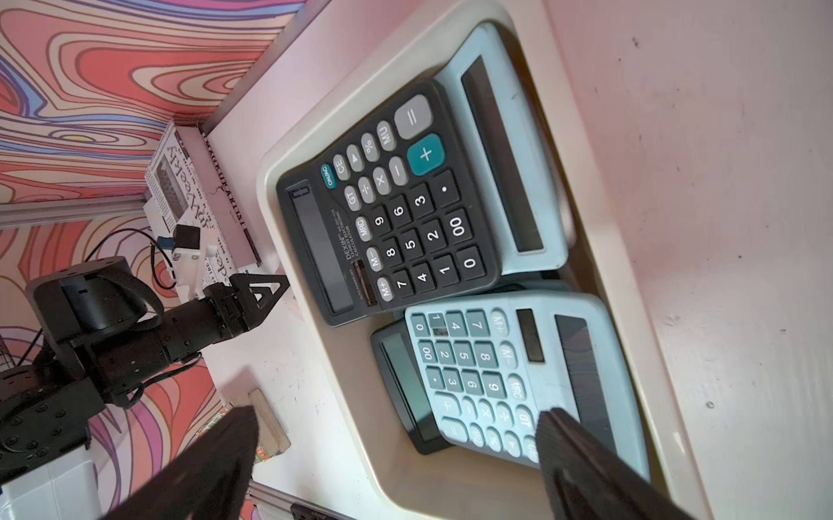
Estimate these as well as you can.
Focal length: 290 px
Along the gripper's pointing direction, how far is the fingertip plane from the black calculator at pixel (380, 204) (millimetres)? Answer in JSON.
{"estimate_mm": 132}

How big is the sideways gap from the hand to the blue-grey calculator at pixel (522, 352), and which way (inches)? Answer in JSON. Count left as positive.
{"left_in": -3.0}

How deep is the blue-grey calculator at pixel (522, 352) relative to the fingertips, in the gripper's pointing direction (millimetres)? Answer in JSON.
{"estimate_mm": 81}

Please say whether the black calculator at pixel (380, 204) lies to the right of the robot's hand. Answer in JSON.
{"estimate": false}

